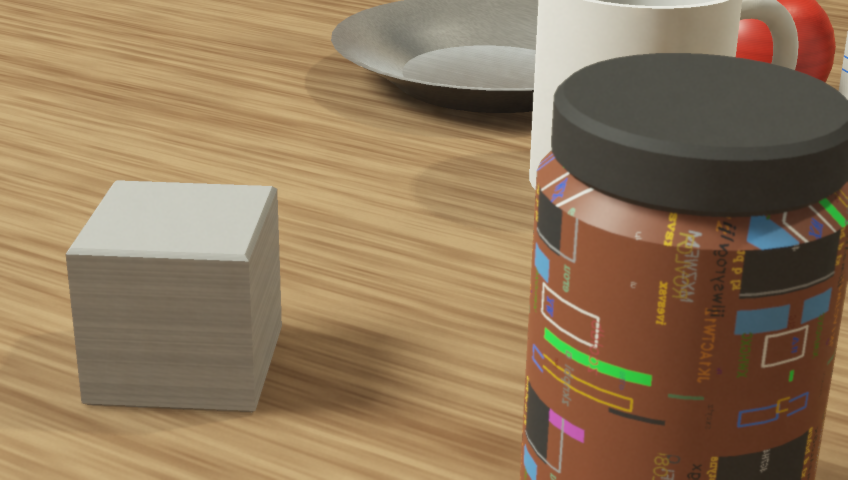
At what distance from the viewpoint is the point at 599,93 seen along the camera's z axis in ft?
0.963

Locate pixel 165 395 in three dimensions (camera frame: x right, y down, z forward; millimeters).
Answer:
(-74, 45, 391)

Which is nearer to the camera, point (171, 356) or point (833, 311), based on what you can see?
point (833, 311)

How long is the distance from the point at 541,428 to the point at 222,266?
0.352ft

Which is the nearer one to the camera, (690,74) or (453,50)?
(690,74)

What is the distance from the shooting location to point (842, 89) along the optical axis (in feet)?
1.981

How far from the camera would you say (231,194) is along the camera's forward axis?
1.342ft

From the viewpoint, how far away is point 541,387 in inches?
12.19

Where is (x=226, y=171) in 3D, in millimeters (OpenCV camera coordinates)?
(-81, -28, 557)

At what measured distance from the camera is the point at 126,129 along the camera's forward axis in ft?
1.964

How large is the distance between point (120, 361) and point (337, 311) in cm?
8.6

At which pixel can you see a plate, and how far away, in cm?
(449,50), 69.6 cm

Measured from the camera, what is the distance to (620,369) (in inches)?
11.33

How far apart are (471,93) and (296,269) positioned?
0.156 meters

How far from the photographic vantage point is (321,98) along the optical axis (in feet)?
2.097

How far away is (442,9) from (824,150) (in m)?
0.463

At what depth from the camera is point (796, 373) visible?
289 millimetres
